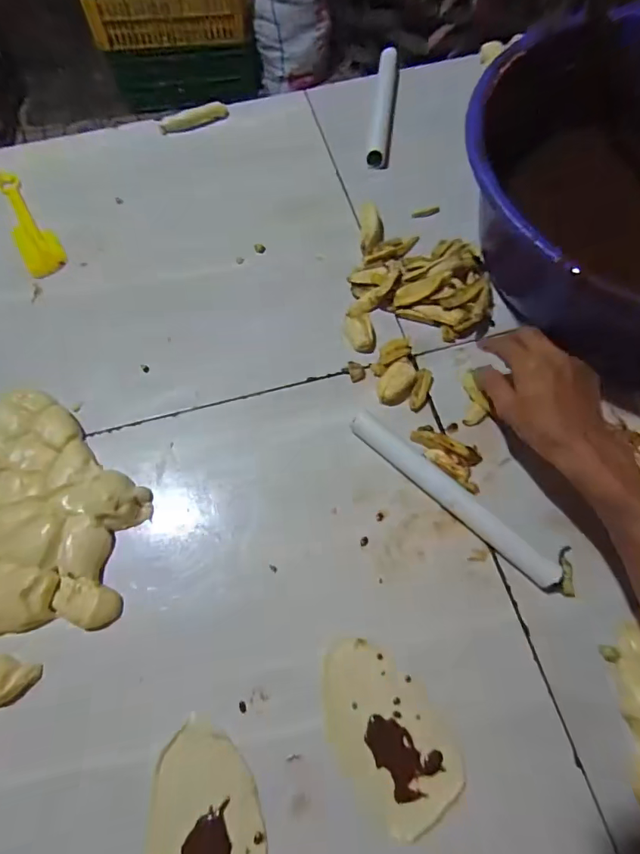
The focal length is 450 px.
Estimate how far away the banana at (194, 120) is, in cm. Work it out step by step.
Opposite edges: (160, 129), (228, 108)
Physical span ≈ 10.6 cm
Span in the image = √((228 − 160)² + (129 − 108)²) = 71 px
Distance from the camera = focal length × physical span ÷ span in the image = 450 × 10.6 ÷ 71 = 67.2 cm
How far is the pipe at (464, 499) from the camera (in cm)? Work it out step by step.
Opposite edges: (354, 417), (559, 585)
Physical span ≈ 25.5 cm
Span in the image = √((559 − 354)² + (585 − 417)²) = 265 px
Distance from the camera = focal length × physical span ÷ span in the image = 450 × 25.5 ÷ 265 = 43.3 cm
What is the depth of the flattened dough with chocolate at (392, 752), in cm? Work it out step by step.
Opposite edges: (331, 649), (442, 817)
Physical span ≈ 16.5 cm
Span in the image = √((442 − 331)² + (817 − 649)²) = 201 px
Distance from the camera = focal length × physical span ÷ span in the image = 450 × 16.5 ÷ 201 = 36.9 cm
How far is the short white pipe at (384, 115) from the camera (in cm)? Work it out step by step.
Opposite edges: (392, 47), (375, 169)
Physical span ≈ 18.3 cm
Span in the image = √((392 − 375)² + (169 − 47)²) = 123 px
Distance from the camera = focal length × physical span ÷ span in the image = 450 × 18.3 ÷ 123 = 67.0 cm
